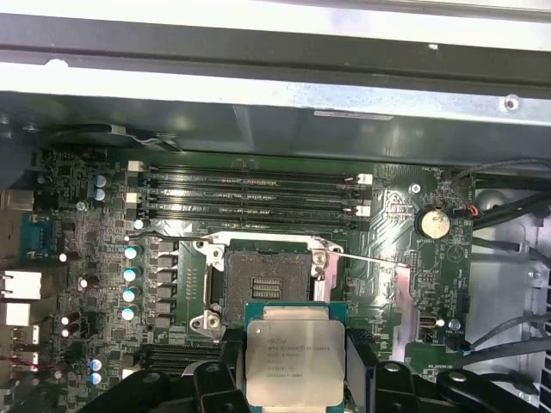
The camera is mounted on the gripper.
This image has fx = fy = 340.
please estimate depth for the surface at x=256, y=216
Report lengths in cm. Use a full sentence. Looking through the camera, the surface at x=256, y=216 is about 23.4 cm away.
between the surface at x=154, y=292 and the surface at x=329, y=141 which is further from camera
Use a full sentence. Seen from the camera, of the surface at x=154, y=292 and the surface at x=329, y=141 the further one is the surface at x=154, y=292.
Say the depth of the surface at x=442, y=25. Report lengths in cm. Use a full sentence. The surface at x=442, y=25 has a depth from the camera of 8.4 cm.
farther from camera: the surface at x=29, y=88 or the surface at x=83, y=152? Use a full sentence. In terms of distance to the camera, between the surface at x=29, y=88 and the surface at x=83, y=152 the larger belongs to the surface at x=83, y=152.
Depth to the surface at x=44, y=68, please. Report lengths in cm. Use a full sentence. As far as I can tell, the surface at x=44, y=68 is 8.4 cm from the camera.
